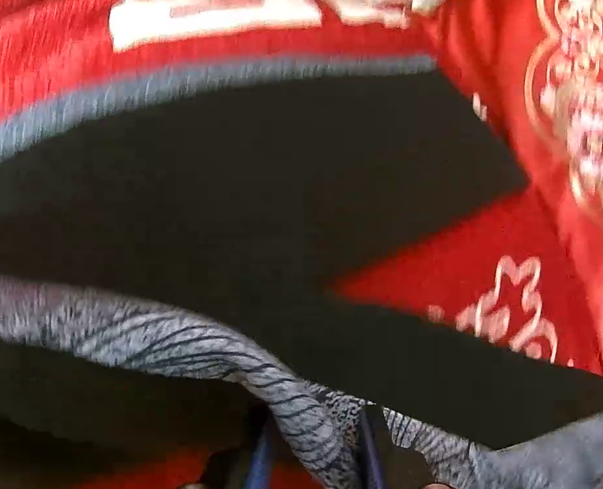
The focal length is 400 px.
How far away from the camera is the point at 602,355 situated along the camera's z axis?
0.27m

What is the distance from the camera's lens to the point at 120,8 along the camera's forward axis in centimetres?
23.6

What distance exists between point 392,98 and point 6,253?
250mm

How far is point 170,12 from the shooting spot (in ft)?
0.81

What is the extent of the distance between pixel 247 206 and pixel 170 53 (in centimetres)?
11.9

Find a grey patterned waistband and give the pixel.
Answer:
[156,325]

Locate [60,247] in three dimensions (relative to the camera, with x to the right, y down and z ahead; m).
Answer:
(-0.112, -0.003, 0.165)

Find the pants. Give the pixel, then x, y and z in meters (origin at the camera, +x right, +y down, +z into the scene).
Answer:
(183, 207), at (-0.057, -0.019, 0.190)

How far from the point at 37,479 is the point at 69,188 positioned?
13.5 centimetres

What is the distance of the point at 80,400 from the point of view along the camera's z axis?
132 millimetres

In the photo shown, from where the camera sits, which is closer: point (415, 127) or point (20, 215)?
point (20, 215)

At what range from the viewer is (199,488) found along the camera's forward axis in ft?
0.22

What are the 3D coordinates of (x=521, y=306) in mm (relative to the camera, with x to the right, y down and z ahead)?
(150, 38, 245)

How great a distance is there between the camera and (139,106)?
20.0cm

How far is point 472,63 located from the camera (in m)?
0.30

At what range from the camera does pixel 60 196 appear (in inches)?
6.78

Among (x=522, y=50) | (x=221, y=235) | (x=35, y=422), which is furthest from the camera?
(x=522, y=50)

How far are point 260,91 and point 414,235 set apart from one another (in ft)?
0.41

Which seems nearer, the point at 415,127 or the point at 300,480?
the point at 300,480
